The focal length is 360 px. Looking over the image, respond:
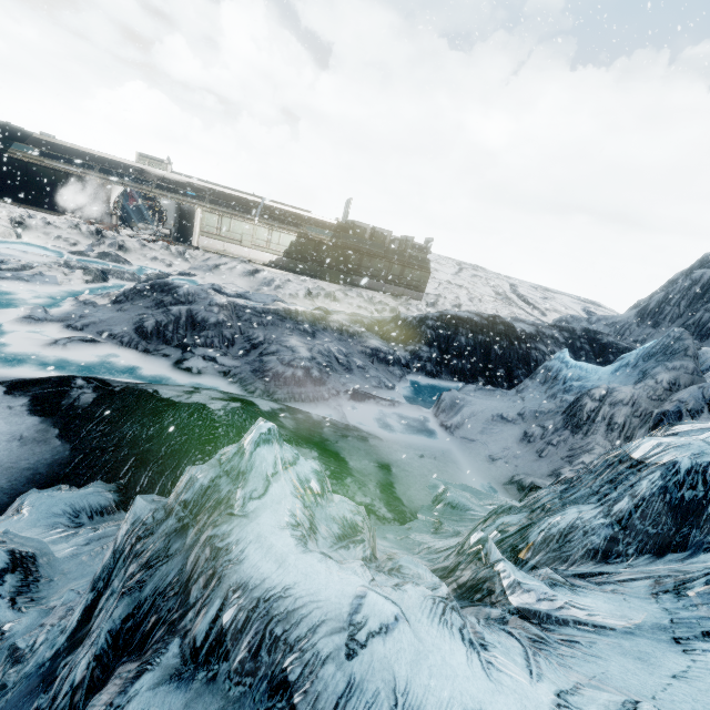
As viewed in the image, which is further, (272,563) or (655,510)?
(655,510)

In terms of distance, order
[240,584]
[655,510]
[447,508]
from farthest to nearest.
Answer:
[447,508] > [655,510] > [240,584]

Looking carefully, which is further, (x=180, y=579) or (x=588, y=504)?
(x=588, y=504)

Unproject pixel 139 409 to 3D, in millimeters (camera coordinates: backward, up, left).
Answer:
(-6371, -986, 3872)

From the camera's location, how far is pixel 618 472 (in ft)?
9.30

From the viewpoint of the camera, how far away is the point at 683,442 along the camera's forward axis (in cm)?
261

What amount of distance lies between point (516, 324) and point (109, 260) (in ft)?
76.8

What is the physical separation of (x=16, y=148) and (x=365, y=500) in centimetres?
3231

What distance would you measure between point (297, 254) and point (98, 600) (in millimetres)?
27084

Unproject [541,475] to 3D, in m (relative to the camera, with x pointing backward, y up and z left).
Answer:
(-8.60, -2.92, -4.53)

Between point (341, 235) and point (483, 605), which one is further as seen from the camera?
point (341, 235)

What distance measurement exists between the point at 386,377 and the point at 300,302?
10.7 metres

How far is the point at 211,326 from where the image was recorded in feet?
37.9

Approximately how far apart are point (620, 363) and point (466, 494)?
7.23 m

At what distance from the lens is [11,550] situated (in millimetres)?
3342

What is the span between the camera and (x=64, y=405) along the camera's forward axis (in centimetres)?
639

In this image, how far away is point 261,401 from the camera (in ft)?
26.5

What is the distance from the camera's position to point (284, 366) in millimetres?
10641

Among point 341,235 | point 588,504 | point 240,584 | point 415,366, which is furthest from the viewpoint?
point 341,235

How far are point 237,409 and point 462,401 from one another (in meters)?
8.04

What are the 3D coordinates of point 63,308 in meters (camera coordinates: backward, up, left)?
(-11.97, 1.55, 9.82)

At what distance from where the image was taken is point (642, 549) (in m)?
2.39

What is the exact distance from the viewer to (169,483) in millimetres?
5305
